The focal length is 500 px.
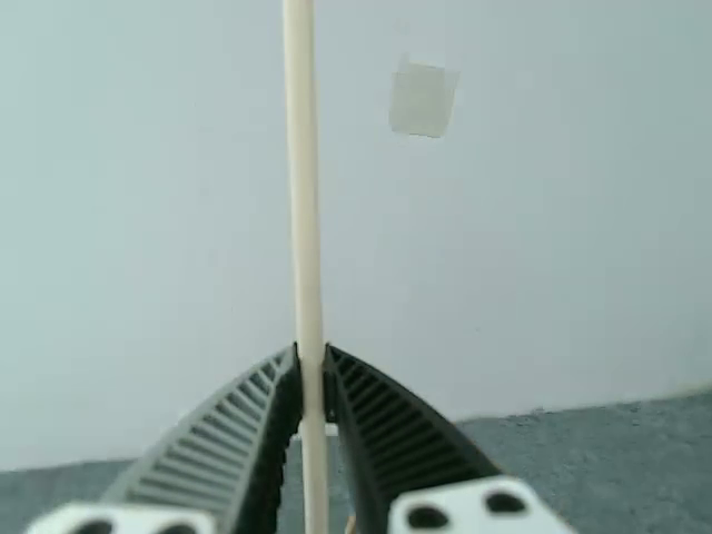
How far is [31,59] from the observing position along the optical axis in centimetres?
37.4

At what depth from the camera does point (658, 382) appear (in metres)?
0.65

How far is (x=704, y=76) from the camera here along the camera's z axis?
0.51 meters

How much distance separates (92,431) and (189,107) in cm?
33.7

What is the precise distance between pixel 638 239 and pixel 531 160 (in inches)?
6.86

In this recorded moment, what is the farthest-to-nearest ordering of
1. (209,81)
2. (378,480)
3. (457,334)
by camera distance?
(457,334) > (209,81) > (378,480)

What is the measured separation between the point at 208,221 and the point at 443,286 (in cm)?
24.5

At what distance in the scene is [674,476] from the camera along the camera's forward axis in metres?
0.51

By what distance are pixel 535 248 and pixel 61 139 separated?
1.496 feet

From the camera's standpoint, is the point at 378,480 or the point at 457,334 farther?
the point at 457,334

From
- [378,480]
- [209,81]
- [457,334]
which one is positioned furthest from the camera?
[457,334]

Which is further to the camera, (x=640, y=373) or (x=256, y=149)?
(x=640, y=373)

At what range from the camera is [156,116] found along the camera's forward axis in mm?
408

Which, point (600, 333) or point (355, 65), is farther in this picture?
point (600, 333)

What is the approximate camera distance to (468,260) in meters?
0.52

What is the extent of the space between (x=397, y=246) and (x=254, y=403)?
1.338 feet

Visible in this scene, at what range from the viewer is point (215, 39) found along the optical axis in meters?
0.40

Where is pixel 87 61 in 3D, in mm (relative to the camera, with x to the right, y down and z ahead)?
(-201, -157, 384)

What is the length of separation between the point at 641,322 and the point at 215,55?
0.55 meters

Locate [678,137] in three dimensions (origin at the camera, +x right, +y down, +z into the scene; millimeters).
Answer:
(339, -135, 525)

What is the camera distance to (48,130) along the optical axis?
0.40 meters

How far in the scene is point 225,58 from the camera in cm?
40.3

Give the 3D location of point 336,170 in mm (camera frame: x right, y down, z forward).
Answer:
(-14, -88, 457)
